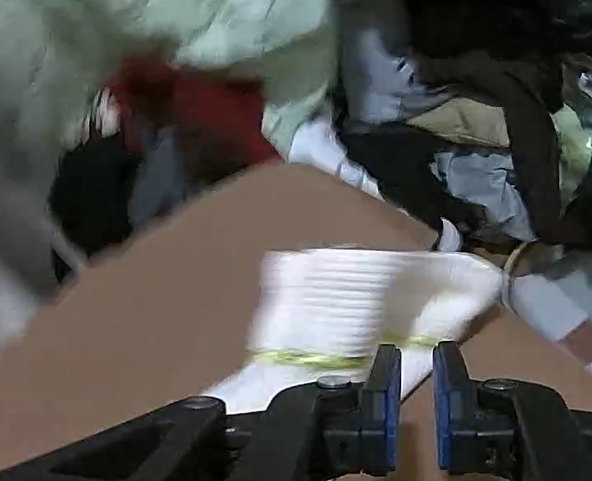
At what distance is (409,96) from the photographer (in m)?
0.871

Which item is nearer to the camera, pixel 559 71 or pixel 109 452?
pixel 109 452

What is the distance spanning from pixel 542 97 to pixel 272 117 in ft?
1.279

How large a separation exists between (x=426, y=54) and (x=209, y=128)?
0.354 m

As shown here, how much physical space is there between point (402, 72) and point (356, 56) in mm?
78

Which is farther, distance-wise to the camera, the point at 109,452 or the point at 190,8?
the point at 190,8

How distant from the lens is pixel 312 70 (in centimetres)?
76.2

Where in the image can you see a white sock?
(357, 309)

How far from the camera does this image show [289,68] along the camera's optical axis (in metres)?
0.749

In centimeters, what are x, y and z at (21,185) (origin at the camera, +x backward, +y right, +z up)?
(-81.2, -39.9, 7.4)

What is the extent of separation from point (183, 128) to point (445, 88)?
383mm

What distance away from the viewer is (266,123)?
2.511 feet

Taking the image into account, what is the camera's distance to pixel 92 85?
76.2 centimetres

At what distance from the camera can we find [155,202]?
2.477 feet

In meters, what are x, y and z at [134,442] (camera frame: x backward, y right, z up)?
(-0.086, -0.025, -0.030)

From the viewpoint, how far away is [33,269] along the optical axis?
2.785 ft

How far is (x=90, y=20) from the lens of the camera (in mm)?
700

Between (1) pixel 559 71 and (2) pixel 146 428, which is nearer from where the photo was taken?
(2) pixel 146 428
